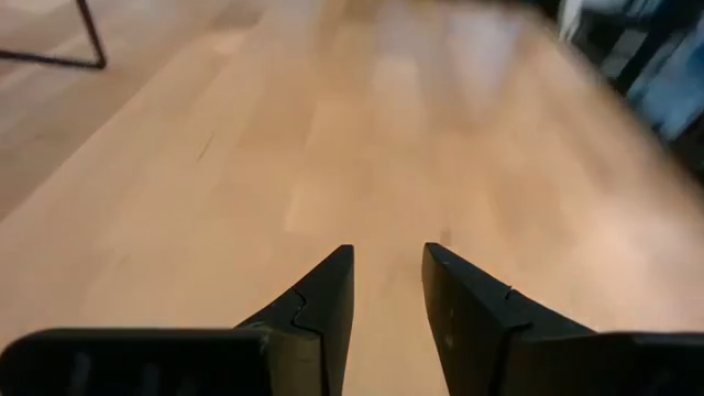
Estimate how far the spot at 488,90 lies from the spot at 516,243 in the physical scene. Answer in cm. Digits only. 23.5
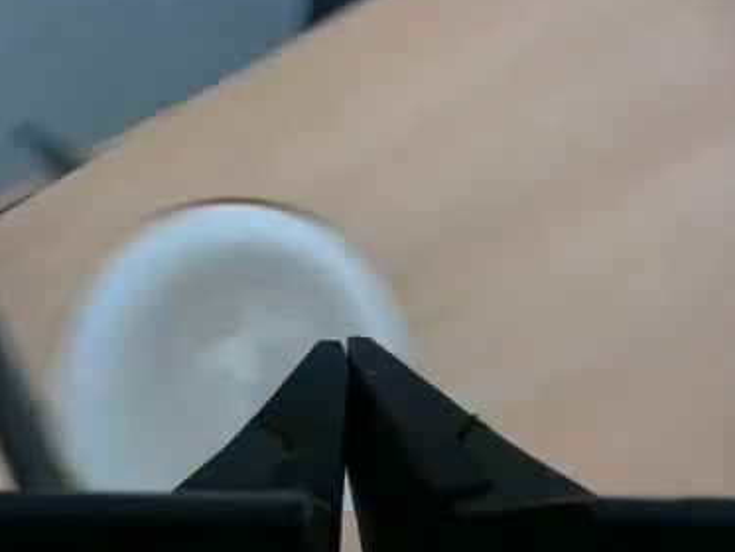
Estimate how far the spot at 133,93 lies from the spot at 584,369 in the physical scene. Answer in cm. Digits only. 117.0
